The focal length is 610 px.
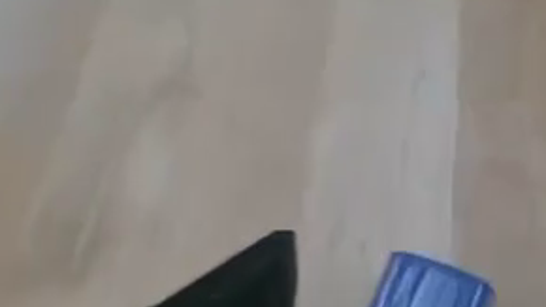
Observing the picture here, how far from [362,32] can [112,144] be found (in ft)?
0.305

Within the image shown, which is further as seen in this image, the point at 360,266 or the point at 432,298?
the point at 360,266

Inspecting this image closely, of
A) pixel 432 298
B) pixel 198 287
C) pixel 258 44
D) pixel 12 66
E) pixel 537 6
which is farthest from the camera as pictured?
pixel 12 66

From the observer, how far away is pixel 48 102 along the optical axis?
0.767 feet

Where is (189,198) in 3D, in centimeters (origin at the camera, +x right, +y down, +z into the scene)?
(-2.5, 1.4, 19.9)

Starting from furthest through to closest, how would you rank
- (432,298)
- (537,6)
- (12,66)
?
(12,66) > (537,6) > (432,298)

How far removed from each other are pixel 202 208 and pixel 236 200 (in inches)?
0.42

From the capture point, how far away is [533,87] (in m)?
0.182

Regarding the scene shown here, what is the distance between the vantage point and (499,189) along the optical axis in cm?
17.1

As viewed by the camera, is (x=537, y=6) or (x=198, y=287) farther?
(x=537, y=6)

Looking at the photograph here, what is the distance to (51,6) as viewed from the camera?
25.8cm

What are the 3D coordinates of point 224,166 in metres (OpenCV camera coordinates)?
(-0.014, 0.004, 0.201)

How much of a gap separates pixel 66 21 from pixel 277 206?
0.122 meters

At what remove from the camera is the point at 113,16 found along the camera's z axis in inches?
9.69

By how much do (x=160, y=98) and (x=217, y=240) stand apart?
59mm

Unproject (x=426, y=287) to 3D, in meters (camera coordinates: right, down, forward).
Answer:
(0.035, 0.030, 0.135)

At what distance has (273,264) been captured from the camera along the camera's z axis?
9.1 cm

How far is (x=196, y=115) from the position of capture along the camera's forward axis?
0.213 metres

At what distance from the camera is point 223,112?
211 mm

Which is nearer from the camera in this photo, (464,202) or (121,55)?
(464,202)

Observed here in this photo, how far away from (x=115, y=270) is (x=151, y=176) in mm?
32

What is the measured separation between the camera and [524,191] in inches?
6.63

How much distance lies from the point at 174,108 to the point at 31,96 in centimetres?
5.7
